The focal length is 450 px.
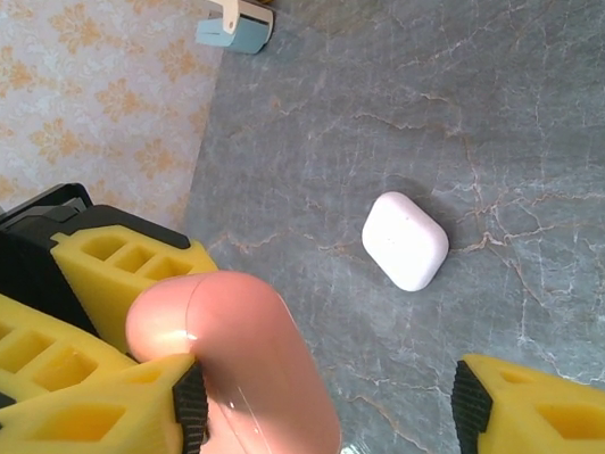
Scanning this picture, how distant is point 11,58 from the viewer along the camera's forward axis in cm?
52.6

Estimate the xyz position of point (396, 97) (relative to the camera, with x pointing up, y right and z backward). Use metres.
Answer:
(0.089, 0.064, -0.297)

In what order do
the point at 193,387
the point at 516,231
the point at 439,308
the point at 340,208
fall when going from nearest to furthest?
the point at 193,387 → the point at 516,231 → the point at 439,308 → the point at 340,208

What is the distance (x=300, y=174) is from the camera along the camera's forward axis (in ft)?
1.269

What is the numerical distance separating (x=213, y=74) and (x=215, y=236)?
26.2 centimetres

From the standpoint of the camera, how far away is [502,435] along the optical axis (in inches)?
2.71

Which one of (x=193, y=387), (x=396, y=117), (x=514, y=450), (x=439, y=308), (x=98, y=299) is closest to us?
(x=514, y=450)

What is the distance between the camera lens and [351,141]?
333 mm

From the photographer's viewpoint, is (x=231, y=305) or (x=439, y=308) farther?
(x=439, y=308)

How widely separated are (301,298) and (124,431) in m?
0.307

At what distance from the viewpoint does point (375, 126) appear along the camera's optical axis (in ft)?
1.023

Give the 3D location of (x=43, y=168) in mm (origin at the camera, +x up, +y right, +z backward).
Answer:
(75, -331, -585)

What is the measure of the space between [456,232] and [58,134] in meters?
0.531

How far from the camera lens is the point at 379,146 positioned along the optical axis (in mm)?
307

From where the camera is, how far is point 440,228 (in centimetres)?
24.7

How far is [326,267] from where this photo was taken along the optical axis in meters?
0.345

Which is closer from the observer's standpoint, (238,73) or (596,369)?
(596,369)

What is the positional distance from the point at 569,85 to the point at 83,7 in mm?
554

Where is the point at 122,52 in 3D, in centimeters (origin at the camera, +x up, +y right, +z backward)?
(22.5, -23.3, -57.8)

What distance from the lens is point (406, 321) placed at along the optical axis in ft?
0.898

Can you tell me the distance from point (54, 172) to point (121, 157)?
8.3 centimetres

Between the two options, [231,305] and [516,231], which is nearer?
[231,305]

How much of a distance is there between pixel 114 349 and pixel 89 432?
0.034 meters
